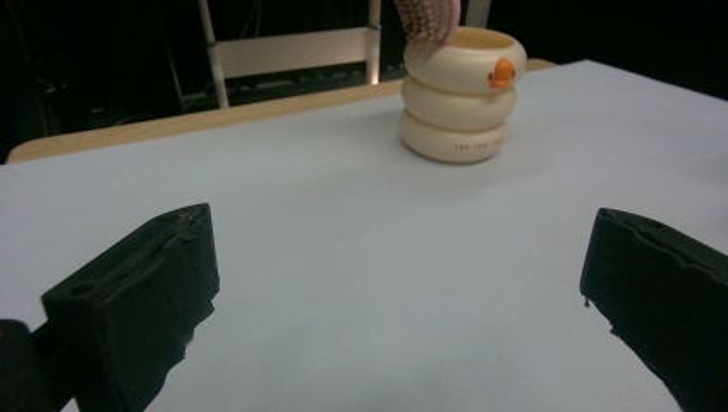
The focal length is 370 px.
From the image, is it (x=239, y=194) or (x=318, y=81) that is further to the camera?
(x=318, y=81)

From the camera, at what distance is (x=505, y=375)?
0.598ft

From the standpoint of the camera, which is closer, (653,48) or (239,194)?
(239,194)

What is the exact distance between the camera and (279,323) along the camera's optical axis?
0.663 feet

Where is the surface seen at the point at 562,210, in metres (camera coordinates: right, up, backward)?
(0.155, -0.003, -0.291)

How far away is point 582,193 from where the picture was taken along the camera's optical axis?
0.311 m

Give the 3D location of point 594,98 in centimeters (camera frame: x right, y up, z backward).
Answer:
(30.4, 14.2, -48.7)

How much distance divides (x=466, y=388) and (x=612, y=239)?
12.5 cm

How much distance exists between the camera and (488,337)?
0.199 meters

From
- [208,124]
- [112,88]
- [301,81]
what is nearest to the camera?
[208,124]

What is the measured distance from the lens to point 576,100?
47.8cm

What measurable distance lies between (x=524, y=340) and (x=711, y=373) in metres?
0.147

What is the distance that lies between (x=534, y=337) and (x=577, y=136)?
0.923 feet

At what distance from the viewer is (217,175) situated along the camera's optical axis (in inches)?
12.42

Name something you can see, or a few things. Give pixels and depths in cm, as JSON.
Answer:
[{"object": "holder", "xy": [461, 95], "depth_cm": 30.2}]

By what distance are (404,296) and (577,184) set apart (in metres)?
0.203

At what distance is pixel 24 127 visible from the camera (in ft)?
3.575

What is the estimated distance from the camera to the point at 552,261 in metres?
0.245
